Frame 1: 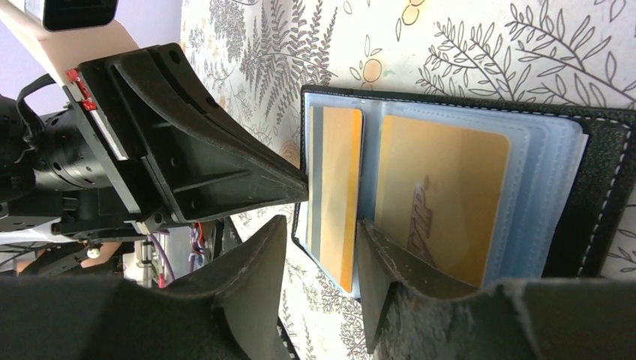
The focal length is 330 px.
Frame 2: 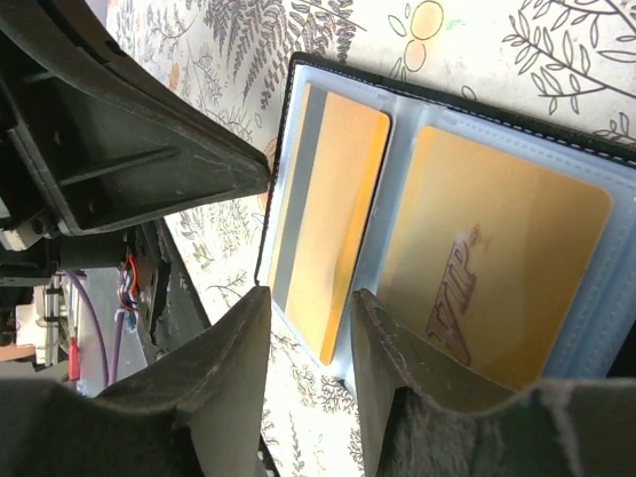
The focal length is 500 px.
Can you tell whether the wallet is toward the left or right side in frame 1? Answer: right
